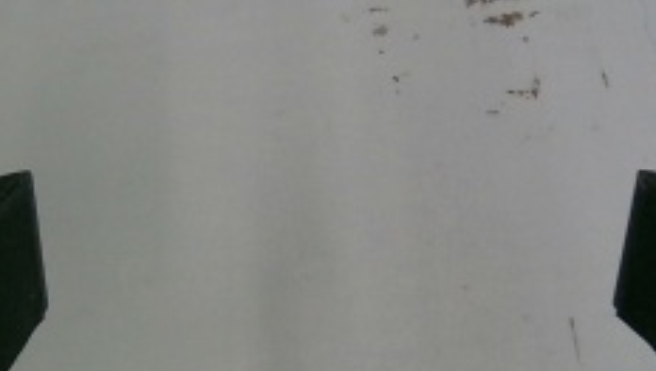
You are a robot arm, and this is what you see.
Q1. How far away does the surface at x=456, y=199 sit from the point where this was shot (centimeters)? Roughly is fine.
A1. 25 cm

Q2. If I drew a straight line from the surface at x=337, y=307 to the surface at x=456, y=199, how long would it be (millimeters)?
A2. 63 mm

